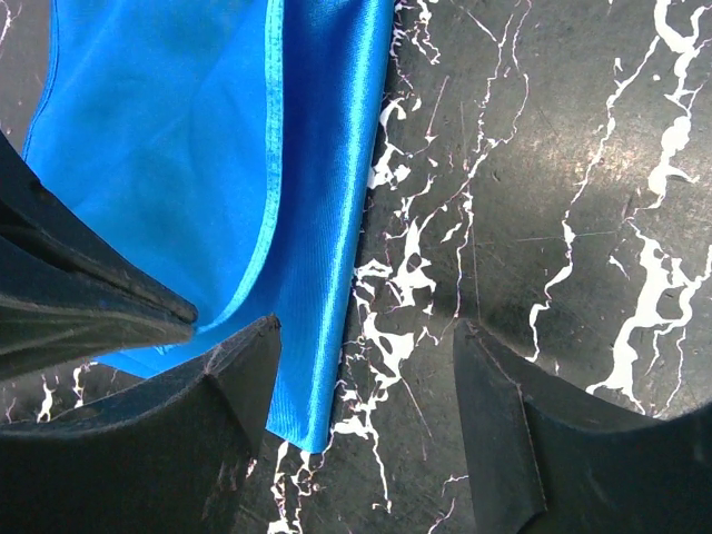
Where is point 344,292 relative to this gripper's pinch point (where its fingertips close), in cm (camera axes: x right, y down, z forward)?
(-0.7, -0.7, 8.0)

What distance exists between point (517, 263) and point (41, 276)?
171 millimetres

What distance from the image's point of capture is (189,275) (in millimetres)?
256

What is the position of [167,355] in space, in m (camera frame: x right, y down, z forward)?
(-0.109, 0.051, 0.286)

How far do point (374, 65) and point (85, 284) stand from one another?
0.458ft

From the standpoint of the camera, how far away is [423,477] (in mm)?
234

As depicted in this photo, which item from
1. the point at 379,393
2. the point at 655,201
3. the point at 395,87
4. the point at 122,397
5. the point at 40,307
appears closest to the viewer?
the point at 122,397

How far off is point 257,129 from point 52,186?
0.167m

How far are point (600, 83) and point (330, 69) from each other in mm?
112

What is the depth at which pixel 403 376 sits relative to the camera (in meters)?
0.233

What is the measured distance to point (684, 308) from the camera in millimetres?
176

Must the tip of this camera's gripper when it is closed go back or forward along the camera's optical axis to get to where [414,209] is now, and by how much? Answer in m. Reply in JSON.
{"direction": "forward", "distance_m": 0.071}

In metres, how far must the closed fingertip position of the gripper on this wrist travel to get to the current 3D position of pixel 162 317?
0.087

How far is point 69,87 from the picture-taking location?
11.81 inches

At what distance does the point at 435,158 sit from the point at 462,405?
11.9cm

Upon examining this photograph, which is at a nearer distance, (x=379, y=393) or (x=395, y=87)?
(x=395, y=87)

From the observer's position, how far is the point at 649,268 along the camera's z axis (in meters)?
0.180

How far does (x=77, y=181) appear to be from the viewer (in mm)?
304

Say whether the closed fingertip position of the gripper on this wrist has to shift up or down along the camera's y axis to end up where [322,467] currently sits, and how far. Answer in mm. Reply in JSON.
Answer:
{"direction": "down", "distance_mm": 89}

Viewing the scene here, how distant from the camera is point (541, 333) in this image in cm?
20.1

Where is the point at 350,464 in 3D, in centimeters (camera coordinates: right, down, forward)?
(-0.2, 10.4, 25.2)

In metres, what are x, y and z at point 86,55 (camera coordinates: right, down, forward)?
(-0.158, -0.125, 0.294)

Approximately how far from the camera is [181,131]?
0.873 feet

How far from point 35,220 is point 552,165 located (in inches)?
7.20

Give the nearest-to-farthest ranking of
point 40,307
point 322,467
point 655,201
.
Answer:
point 40,307 → point 655,201 → point 322,467

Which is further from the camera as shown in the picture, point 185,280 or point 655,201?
point 185,280

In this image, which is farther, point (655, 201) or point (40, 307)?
point (655, 201)
